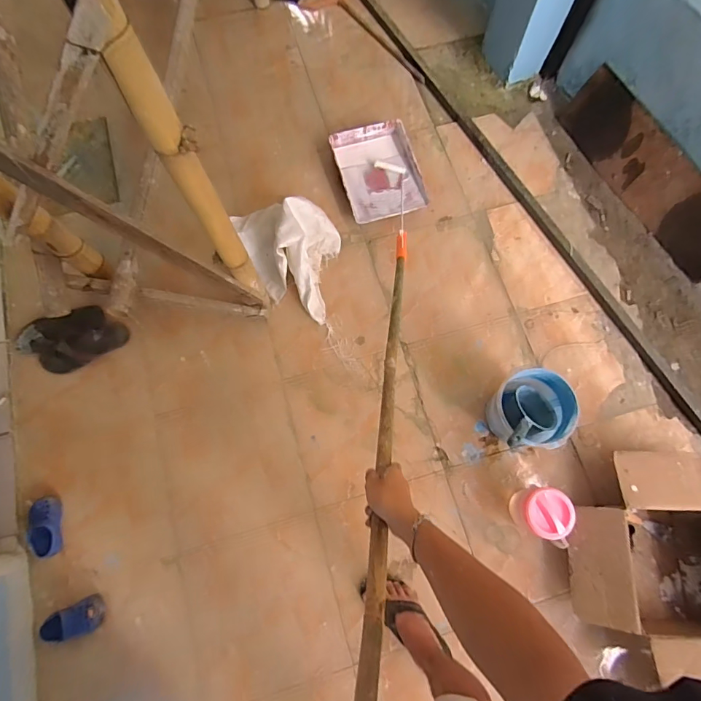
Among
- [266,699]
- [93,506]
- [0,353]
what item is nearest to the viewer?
[266,699]

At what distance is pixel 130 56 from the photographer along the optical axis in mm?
635

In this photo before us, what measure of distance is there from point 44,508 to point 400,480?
1128 millimetres

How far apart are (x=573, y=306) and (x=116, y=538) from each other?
159.7 centimetres

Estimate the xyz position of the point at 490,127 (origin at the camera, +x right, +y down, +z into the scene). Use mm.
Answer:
(536, -850, 1629)

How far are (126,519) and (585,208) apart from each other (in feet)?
6.037

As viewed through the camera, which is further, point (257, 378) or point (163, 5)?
point (163, 5)

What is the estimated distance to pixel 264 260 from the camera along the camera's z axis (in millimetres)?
1481

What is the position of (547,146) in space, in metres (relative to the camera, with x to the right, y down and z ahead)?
(0.749, -0.774, 1.621)

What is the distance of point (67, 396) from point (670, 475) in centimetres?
177.0

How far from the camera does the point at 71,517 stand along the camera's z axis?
1229mm

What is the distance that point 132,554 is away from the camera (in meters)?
1.211

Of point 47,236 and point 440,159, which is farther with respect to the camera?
point 440,159

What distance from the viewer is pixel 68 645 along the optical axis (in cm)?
111.9

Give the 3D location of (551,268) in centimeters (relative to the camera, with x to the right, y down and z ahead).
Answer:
(70.2, -28.6, 148.5)

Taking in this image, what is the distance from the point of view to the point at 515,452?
1.309 m

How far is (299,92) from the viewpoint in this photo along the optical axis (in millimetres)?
1733

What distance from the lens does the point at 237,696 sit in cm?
110.1

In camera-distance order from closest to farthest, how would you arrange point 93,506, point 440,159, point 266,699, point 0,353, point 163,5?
point 266,699, point 93,506, point 0,353, point 440,159, point 163,5

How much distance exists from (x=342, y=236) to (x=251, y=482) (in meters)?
0.873

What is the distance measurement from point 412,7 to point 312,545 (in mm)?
2118

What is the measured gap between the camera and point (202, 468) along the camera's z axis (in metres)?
1.283

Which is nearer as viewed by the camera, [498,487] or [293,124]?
[498,487]
